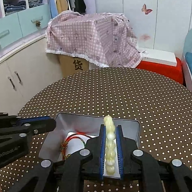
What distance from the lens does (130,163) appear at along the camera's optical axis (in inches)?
2.54

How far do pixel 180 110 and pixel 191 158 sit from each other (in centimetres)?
12.8

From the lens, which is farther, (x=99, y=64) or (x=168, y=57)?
(x=168, y=57)

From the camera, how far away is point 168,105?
0.924 feet

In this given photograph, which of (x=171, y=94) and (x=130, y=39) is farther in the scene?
(x=130, y=39)

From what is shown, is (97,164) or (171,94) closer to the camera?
(97,164)

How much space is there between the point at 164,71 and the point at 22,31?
54.04 inches

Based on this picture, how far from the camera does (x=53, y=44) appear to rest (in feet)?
3.283

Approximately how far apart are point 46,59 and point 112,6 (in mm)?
972

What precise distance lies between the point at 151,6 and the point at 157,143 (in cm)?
142.8

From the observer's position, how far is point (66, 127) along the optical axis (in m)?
0.244

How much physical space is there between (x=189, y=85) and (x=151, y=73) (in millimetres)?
762

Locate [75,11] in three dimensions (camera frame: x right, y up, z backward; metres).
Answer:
(-0.259, 0.951, -1.181)

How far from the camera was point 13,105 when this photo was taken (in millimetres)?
817

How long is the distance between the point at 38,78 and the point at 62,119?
922mm

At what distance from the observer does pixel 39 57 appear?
96.1 cm

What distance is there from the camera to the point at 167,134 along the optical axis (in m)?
0.222

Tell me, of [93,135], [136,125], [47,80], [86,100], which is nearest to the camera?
[136,125]

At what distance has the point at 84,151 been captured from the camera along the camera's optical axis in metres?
0.073

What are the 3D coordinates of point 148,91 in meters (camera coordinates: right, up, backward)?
(0.146, 0.012, -0.329)

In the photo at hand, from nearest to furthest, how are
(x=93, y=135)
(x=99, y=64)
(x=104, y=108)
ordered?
(x=93, y=135)
(x=104, y=108)
(x=99, y=64)

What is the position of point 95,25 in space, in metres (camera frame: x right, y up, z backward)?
(-0.014, 0.492, -0.787)

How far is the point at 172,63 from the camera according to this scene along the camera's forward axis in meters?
1.062
